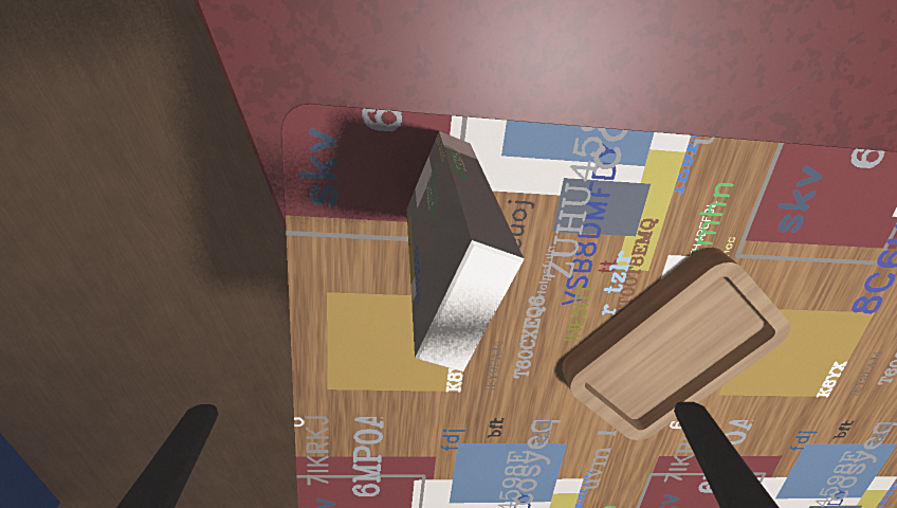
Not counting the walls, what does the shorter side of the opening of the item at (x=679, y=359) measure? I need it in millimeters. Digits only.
52
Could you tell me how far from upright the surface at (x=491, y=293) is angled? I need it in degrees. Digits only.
90
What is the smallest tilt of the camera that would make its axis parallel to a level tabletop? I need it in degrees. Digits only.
62
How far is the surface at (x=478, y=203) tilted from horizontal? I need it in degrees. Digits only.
90
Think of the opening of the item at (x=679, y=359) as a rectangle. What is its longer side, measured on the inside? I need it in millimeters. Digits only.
86
